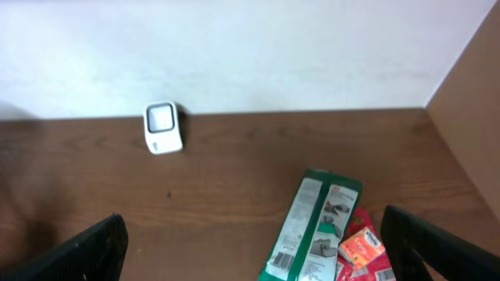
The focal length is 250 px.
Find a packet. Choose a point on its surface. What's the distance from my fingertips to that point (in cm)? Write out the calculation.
Where the fingertips would meet: at (247, 232), depth: about 9.5 cm
Packet: at (302, 257), depth: about 48.7 cm
Forward = object depth - fingertip depth = 48.7 - 9.5 = 39.2 cm
Right of the fingertips: about 10.7 cm
Down from the fingertips: about 19.3 cm
Total distance = sqrt(forward^2 + right^2 + down^2) = sqrt(39.2^2 + 10.7^2 + 19.3^2) = 45.0 cm
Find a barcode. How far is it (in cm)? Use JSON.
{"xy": [283, 261], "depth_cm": 49.2}
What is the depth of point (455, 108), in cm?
67.4
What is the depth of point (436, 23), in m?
0.587
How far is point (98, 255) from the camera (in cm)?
7.4
